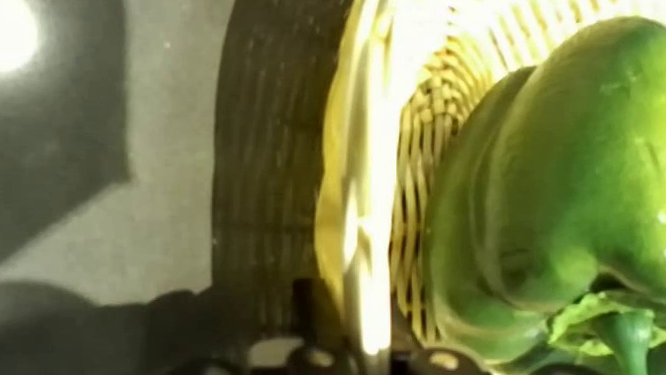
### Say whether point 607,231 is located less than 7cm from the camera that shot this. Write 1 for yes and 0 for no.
0

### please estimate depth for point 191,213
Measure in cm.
17.7

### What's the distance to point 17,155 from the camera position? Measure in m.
0.147

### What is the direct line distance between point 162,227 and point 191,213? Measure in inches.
0.4

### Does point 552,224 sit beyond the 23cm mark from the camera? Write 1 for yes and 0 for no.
0

